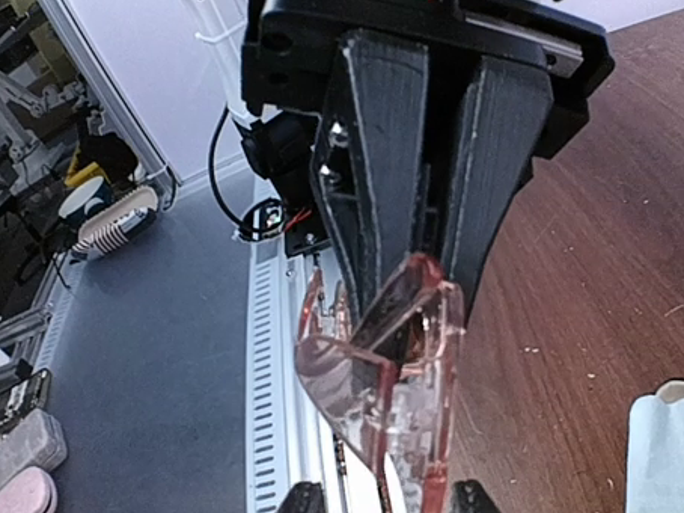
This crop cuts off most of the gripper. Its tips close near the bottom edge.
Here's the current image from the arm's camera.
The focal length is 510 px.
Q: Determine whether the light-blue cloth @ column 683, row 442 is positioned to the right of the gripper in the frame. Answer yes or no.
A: yes
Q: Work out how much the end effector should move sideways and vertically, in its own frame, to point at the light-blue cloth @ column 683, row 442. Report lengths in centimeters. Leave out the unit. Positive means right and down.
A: [19.0, 14.2]
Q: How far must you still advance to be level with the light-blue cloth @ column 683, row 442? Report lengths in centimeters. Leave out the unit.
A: 12.5
